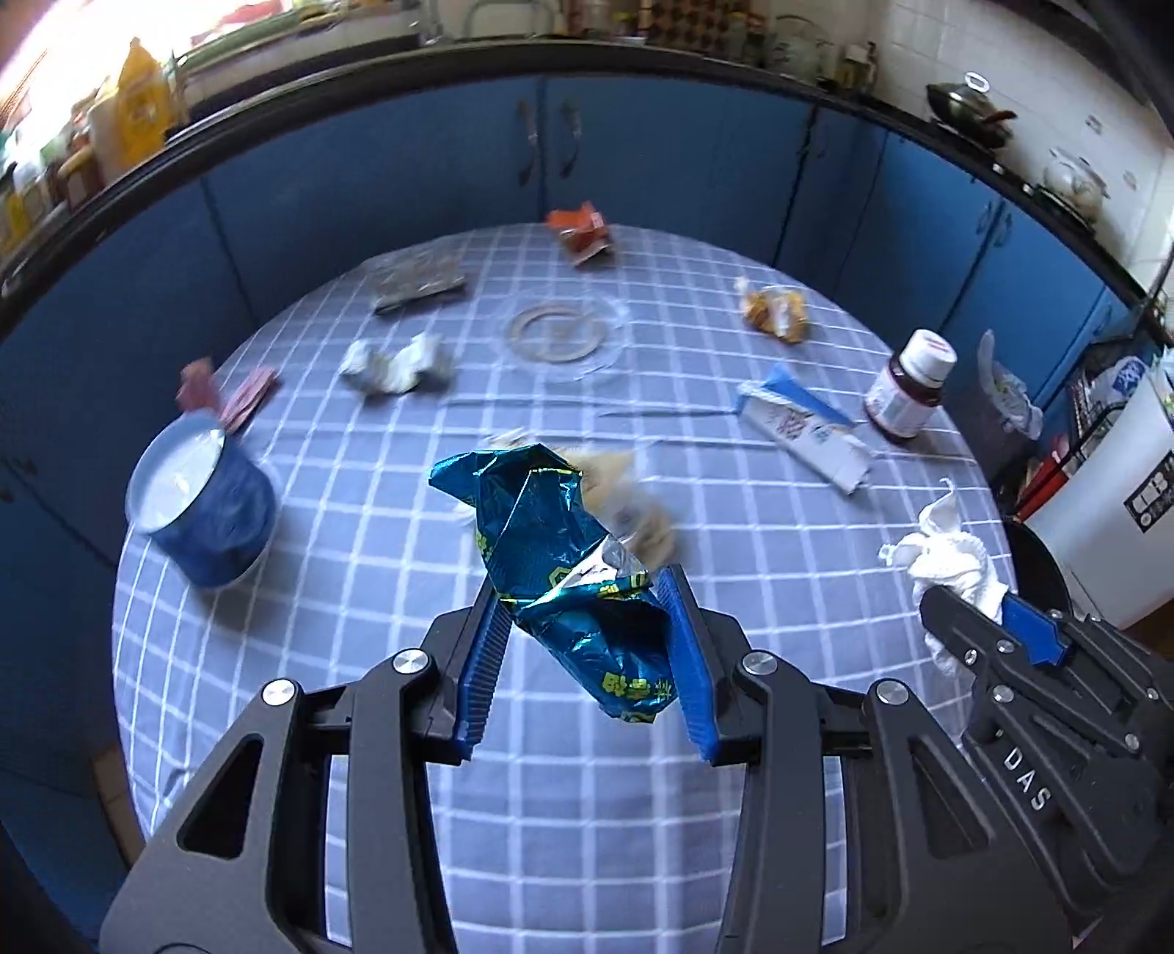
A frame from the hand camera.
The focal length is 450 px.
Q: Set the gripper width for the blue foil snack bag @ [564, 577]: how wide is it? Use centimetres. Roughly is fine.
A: 3 centimetres
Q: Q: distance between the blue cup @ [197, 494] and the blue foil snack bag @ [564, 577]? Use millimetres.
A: 169 millimetres
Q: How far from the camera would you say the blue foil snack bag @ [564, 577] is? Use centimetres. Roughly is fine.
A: 10 centimetres
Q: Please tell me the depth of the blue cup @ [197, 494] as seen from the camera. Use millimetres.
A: 142 millimetres
